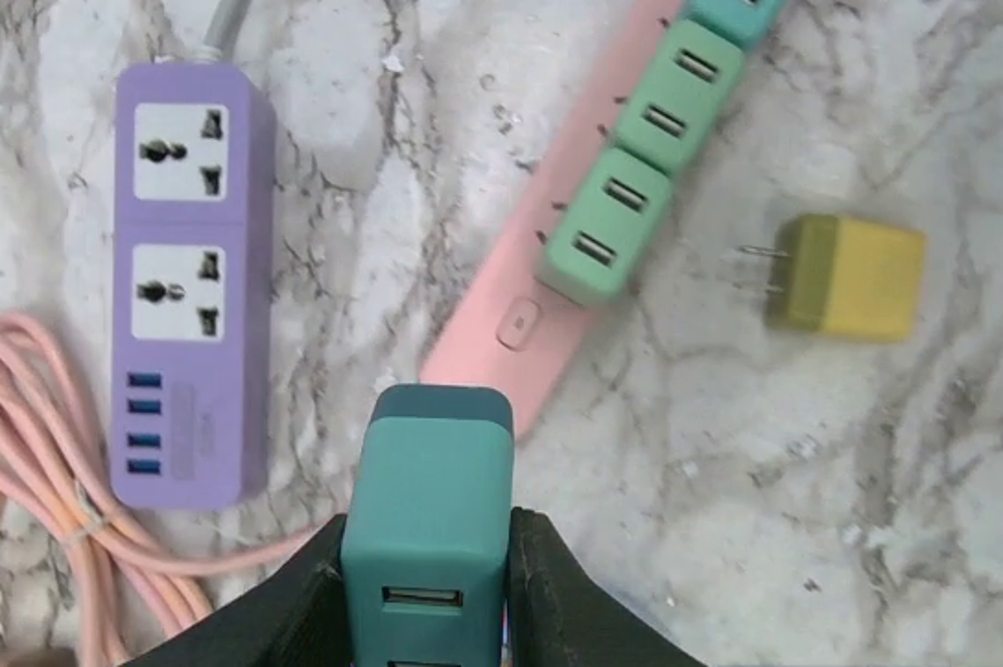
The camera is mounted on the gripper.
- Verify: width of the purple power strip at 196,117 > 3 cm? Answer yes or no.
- yes
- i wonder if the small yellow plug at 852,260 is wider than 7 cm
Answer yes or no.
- no
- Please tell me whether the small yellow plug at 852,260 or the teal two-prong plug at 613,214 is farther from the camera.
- the small yellow plug
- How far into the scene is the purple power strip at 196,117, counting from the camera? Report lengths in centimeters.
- about 27.9 cm
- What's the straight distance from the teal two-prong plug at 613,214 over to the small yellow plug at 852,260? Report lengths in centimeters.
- about 10.1 cm
